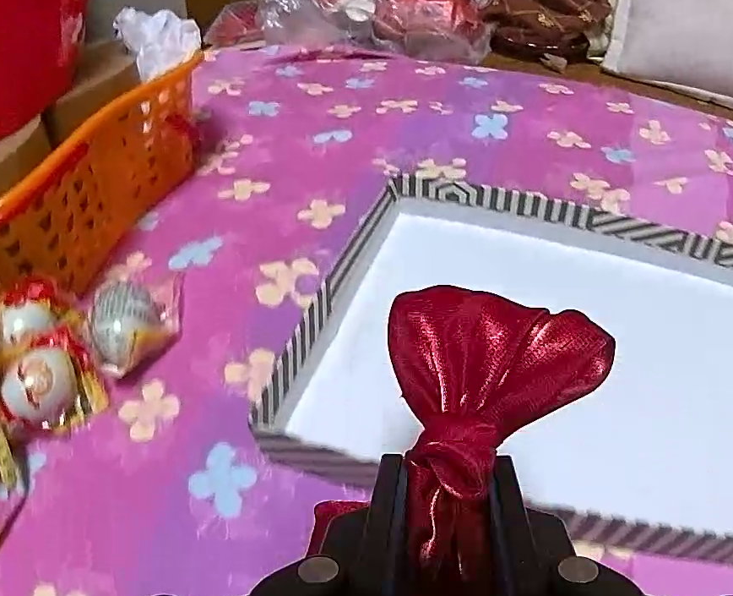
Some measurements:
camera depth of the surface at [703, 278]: 32.8 centimeters
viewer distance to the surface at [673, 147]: 48.8 centimeters
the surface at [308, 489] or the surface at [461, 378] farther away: the surface at [308, 489]
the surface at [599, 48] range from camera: 77.8 centimeters
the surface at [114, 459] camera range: 26.4 centimeters
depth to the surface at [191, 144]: 46.8 centimeters
